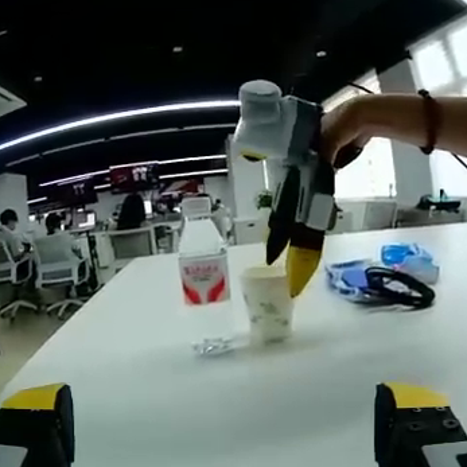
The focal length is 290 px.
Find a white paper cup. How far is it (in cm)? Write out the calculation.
Position in the image: (264, 284)
Edge pixels: (246, 307), (291, 300)
Size in the image = sqrt((291 - 246)^2 + (307 - 300)^2) = 46 px
True size: about 5.5 cm
Depth = focal length * true size / size in the image = 290 * 5.5 / 46 = 34.7 cm
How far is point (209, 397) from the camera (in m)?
0.24
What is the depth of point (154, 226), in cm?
258.7
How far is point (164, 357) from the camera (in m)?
0.32
